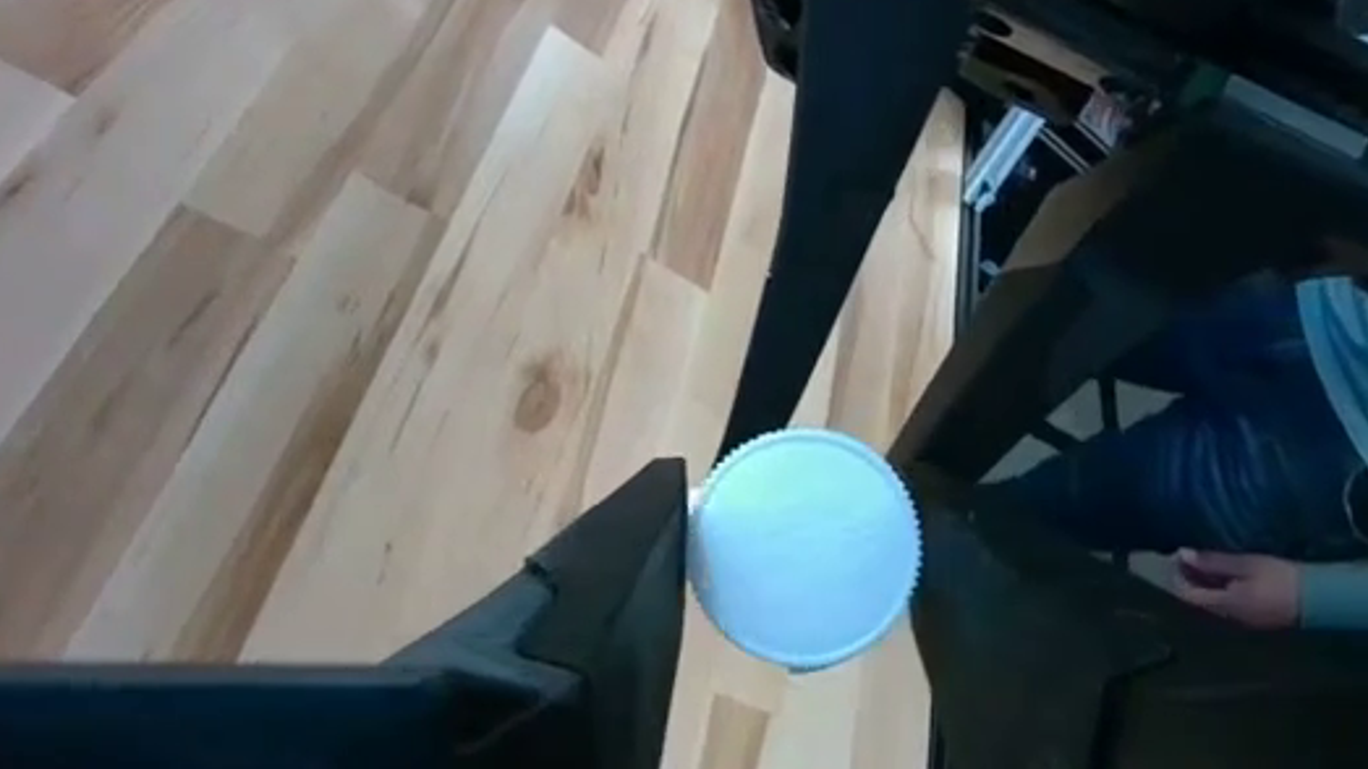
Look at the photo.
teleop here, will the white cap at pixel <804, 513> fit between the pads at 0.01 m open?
no
